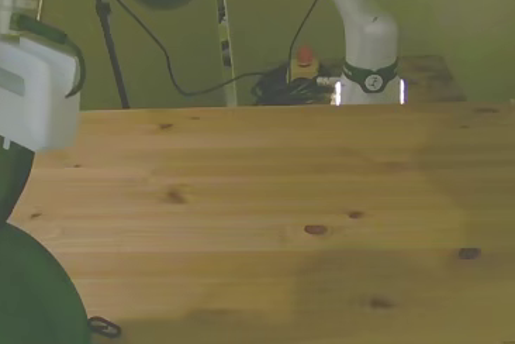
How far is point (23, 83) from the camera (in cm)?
41.1
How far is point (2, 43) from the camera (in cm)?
41.3
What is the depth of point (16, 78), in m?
0.42
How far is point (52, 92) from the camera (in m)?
0.41
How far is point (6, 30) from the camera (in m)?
0.42
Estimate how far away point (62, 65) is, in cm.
41.2
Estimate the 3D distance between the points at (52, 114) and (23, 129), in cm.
2.7
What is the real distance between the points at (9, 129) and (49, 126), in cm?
3.6
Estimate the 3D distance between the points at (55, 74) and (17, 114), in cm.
4.5
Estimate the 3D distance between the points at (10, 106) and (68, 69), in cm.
5.5
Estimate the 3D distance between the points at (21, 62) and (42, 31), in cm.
2.8
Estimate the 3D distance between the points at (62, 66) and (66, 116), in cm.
3.9
